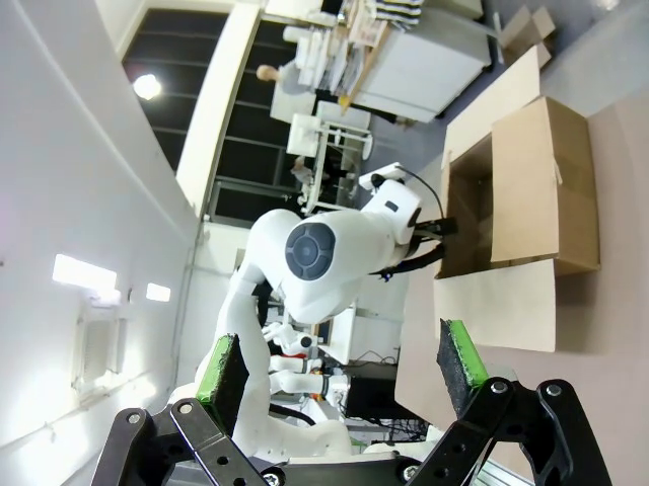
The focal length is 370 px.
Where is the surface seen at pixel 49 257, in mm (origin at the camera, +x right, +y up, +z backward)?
(-1756, -47, -1837)

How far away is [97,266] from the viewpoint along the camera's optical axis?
2547 millimetres

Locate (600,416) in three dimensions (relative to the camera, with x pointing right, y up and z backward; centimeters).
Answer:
(36.5, -22.4, -36.1)

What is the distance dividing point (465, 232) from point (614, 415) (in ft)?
1.572

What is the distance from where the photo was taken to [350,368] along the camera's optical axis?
2196 mm

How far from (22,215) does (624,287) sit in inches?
93.18

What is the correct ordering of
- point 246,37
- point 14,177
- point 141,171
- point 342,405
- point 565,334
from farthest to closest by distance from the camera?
point 246,37 > point 141,171 > point 342,405 > point 14,177 > point 565,334

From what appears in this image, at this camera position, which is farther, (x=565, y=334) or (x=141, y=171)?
(x=141, y=171)

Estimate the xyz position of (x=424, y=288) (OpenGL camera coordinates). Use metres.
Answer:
(0.270, -0.108, -1.021)

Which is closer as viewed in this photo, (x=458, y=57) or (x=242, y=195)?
(x=458, y=57)

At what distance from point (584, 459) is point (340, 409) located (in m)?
2.181

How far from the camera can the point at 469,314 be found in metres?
0.592

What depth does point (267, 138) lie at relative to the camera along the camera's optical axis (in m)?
5.546

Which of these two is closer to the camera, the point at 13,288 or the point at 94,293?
the point at 13,288

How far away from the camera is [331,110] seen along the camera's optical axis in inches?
168.31

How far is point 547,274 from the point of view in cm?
42.9

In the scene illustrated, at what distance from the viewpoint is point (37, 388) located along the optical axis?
5.568 feet

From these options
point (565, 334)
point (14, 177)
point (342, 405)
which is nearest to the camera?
point (565, 334)

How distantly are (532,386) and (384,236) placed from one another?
357 millimetres

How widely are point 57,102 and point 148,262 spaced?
7.664 feet

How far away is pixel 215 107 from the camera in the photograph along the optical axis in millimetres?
5254

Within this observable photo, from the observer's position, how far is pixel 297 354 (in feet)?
7.537

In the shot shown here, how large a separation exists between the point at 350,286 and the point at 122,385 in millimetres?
3641
